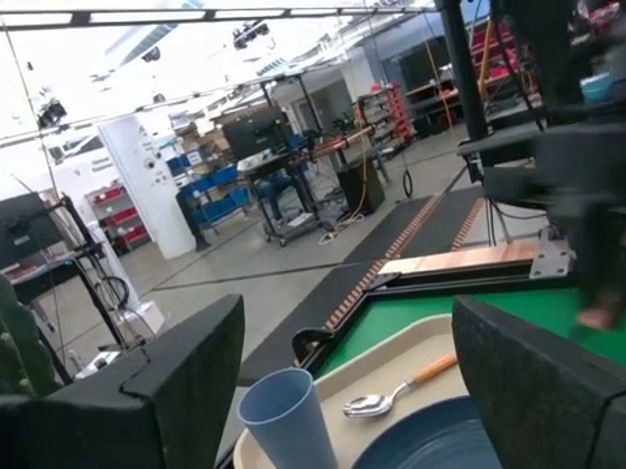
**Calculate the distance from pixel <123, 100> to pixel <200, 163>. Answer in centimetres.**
112 centimeters

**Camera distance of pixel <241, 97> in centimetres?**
551 centimeters

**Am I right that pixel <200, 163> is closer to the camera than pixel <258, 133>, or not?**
no

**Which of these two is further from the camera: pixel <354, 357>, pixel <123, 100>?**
pixel <123, 100>

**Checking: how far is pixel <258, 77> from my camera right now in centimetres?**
540 centimeters

